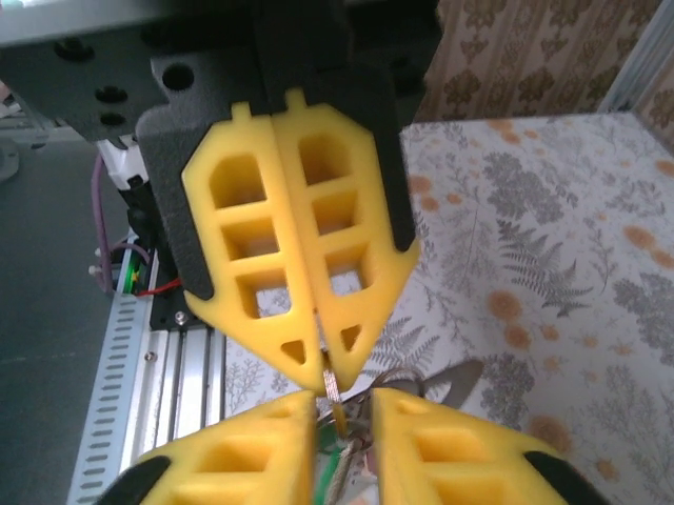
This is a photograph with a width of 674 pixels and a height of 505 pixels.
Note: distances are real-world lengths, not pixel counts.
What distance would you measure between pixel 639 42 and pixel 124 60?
0.90m

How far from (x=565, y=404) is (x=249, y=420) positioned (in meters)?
0.44

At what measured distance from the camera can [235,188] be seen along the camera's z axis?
90 mm

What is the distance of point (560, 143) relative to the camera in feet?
2.21

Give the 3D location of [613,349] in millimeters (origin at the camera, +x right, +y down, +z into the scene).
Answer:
(303, 108, 452)

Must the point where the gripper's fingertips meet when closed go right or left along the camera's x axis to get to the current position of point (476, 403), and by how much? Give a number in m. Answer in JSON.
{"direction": "right", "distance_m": 0.137}

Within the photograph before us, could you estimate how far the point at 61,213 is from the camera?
0.55 metres

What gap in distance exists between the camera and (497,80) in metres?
0.73

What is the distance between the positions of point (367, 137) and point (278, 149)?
0.061 ft

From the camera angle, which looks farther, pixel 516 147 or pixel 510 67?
pixel 510 67

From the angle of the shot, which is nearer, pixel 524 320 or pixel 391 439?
pixel 391 439

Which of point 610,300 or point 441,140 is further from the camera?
point 441,140

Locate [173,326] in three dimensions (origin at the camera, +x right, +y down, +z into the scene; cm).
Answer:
(-18.3, 8.2, 44.9)

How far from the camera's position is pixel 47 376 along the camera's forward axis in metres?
0.42

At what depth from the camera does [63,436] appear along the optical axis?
1.261 feet

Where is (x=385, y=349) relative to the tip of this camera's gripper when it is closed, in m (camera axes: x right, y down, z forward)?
(0.048, 0.070, 0.352)

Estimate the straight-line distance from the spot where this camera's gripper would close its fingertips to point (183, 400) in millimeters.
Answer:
369

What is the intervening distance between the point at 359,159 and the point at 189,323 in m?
0.41

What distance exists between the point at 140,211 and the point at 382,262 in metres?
0.37

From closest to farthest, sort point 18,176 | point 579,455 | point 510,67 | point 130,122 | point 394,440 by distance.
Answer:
point 394,440 < point 130,122 < point 579,455 < point 18,176 < point 510,67

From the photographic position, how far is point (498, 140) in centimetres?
67.3

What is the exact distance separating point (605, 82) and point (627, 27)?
0.10m

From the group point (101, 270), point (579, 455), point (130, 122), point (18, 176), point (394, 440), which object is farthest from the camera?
point (18, 176)

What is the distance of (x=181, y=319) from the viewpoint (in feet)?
1.47

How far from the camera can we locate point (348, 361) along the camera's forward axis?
9.2 cm

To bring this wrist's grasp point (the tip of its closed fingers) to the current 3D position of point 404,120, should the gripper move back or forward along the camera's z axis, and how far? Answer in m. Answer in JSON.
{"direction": "forward", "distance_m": 0.044}

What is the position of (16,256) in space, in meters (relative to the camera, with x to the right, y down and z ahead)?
(-0.403, 0.005, 0.506)
